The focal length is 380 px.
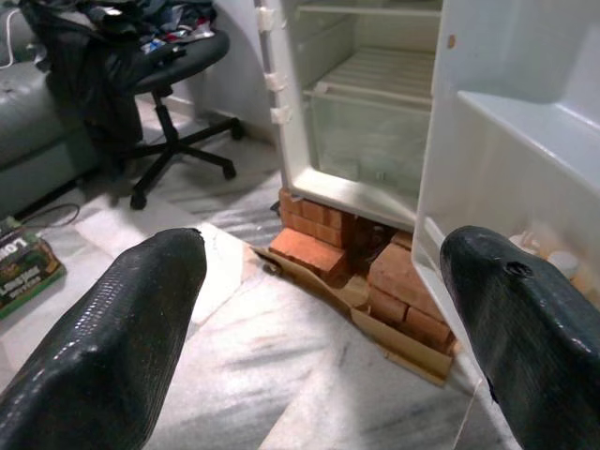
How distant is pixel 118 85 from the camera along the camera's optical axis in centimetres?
106.8

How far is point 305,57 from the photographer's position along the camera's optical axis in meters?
0.85

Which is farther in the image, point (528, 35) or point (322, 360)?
point (322, 360)

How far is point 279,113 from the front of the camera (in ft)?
2.82

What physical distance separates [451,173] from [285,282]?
620 mm

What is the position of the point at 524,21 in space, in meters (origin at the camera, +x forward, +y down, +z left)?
(0.406, -0.220, -0.237)

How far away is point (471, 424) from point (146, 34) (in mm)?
1306

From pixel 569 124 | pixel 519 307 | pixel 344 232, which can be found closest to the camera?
pixel 519 307

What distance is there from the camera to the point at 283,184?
1.00m

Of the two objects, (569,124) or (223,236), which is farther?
(223,236)

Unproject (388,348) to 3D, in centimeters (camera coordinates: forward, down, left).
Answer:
(87.4, 28.4, -19.4)

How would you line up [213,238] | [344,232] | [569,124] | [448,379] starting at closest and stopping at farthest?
[569,124]
[448,379]
[344,232]
[213,238]

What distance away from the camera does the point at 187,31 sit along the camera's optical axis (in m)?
1.20

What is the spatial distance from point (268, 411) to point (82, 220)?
999mm

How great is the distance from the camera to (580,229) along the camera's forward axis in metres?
0.38

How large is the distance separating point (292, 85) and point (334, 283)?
1.658 feet

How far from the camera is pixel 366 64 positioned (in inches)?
36.05

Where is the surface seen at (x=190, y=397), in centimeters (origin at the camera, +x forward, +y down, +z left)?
(84.4, 38.6, 25.3)

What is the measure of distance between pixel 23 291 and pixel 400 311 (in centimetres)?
104.6

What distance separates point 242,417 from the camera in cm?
80.5

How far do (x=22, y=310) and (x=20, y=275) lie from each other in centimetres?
10.6

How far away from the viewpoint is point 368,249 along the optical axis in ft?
3.51
